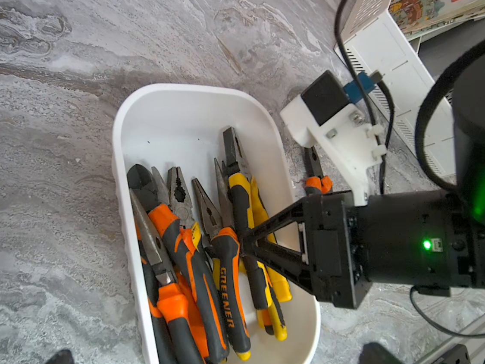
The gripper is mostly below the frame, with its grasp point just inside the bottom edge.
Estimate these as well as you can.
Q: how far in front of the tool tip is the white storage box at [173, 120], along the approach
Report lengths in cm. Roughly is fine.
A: The white storage box at [173, 120]: 21 cm.
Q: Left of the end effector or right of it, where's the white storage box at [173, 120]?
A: Should be left.
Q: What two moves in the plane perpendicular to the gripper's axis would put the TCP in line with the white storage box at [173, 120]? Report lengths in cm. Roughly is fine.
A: Move the gripper 4 cm to the left and 2 cm up.
